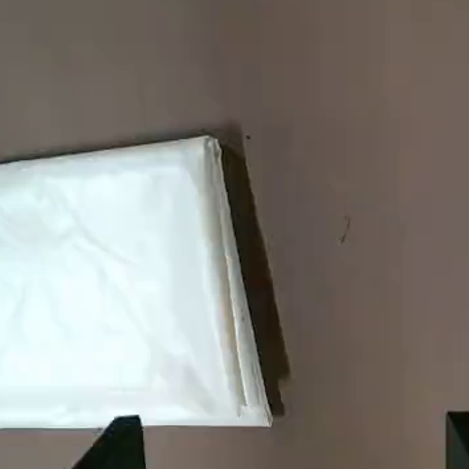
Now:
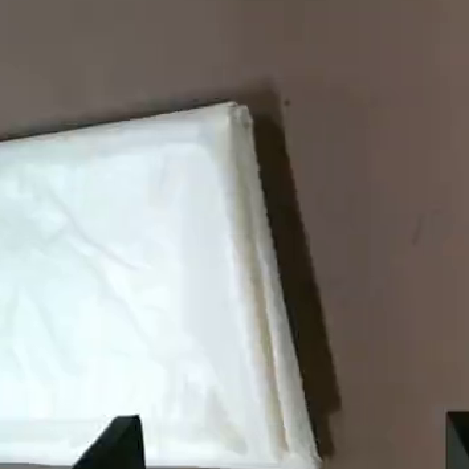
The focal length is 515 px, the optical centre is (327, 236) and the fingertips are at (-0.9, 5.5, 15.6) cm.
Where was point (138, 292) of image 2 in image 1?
[131, 283]
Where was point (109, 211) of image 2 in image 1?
[109, 217]
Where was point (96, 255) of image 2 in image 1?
[97, 252]
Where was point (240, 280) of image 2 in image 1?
[211, 279]
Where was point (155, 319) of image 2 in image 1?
[143, 306]
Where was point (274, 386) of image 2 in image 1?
[237, 362]
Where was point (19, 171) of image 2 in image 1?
[39, 184]
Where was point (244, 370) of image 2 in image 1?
[213, 348]
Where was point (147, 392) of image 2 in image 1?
[133, 366]
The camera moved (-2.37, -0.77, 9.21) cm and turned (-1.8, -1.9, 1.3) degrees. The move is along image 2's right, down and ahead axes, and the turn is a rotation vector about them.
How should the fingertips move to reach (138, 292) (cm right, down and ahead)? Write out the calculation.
Match in image 1: (131, 283)
Lens distortion: small
Without the rotation = (131, 283) rotated by (1.8, 1.9, -1.3) degrees = (152, 270)
Disparity in y = 270 - 292 = -22 px
Pixels from centre = 270 - 236 = 34 px
Depth = (focal length * move down - pixels from centre * move ahead) / disparity = (515 * (-0.77) - 34 * 9.21) / (-22) = (-396.55 - 313.14) / (-22) = -709.69 / (-22) = 32.3 cm
Right of the camera = (x - centre x) * depth / focal length = (138 - 327) * 32.3 / 515 = -11.9 cm
Down from the camera = (y - centre y) * depth / focal length = (292 - 236) * 32.3 / 515 = 3.5 cm
From the fingertips = (right, down, depth) - fingertips = (-11.9, 3.5, 32.3) - (-0.9, 5.5, 15.6) = (-11.0, -2.0, 16.7) cm
Between the fingers? no
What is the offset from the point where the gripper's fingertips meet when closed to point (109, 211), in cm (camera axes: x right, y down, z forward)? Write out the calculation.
Match in image 1: (109, 217)
Lens distortion: small
Without the rotation = (109, 217) rotated by (1.8, 1.9, -1.3) degrees = (128, 206)
Disparity in x = 128 - 109 = 19 px
Pixels from centre = 128 - 327 = -199 px
Depth = (focal length * move right - pixels from centre * move ahead) / disparity = (515 * (-2.37) - (-199) * 9.21) / 19 = (-1220.55 - (-1832.79)) / 19 = 612.24 / 19 = 32.2 cm
Right of the camera = (x - centre x) * depth / focal length = (109 - 327) * 32.2 / 515 = -13.6 cm
Down from the camera = (y - centre y) * depth / focal length = (211 - 236) * 32.2 / 515 = -1.6 cm
From the fingertips = (right, down, depth) - fingertips = (-13.6, -1.6, 32.2) - (-0.9, 5.5, 15.6) = (-12.7, -7.1, 16.6) cm
Between the fingers? no
